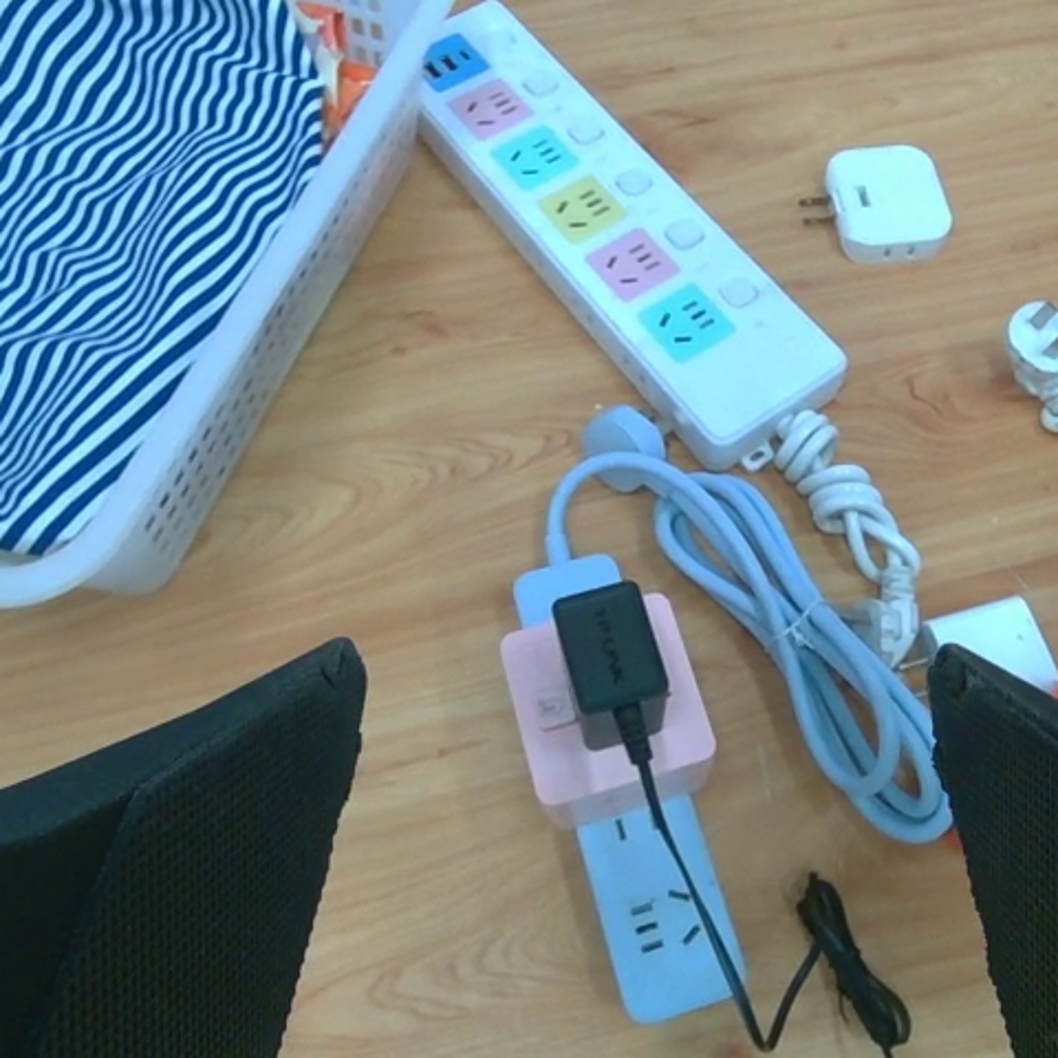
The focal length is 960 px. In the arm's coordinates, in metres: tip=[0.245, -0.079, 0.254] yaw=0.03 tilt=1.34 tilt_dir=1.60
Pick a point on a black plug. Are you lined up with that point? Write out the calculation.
Black plug: pixel (605, 629)
Going straight down, the gripper lands at: (643, 821)
Gap right in the picture ≈ -0.011 m
Gap up in the picture ≈ 0.046 m
Picture right, in the arm's axes = (cos(yaw), sin(yaw)) = (cos(0.03), sin(0.03)) = (1.000, 0.030)
Picture up, in the arm's axes = (-sin(yaw), cos(yaw)) = (-0.030, 1.000)
Move = gap right * picture right + gap up * picture up = -0.011 * (1.000, 0.030) + 0.046 * (-0.030, 1.000) = (-0.012, 0.046) m
New position = tip + move = (0.245, -0.079) + (-0.012, 0.046) = (0.233, -0.033) m
Length of the move = sqrt((-0.012)^2 + 0.046^2) = 0.048 m
Lined up (within 0.02 m)? 0.048 >= 0.02, so no
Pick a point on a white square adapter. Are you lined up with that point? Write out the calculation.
White square adapter: pixel (891, 208)
Going straight down, the gripper lands at: (643, 821)
Gap right in the picture ≈ 0.122 m
Gap up in the picture ≈ 0.321 m
Picture right, in the arm's axes = (cos(yaw), sin(yaw)) = (cos(0.03), sin(0.03)) = (1.000, 0.030)
Picture up, in the arm's axes = (-sin(yaw), cos(yaw)) = (-0.030, 1.000)
Move = gap right * picture right + gap up * picture up = 0.122 * (1.000, 0.030) + 0.321 * (-0.030, 1.000) = (0.112, 0.325) m
New position = tip + move = (0.245, -0.079) + (0.112, 0.325) = (0.357, 0.246) m
Length of the move = sqrt(0.112^2 + 0.325^2) = 0.344 m
Lined up (within 0.02 m)? 0.344 >= 0.02, so no
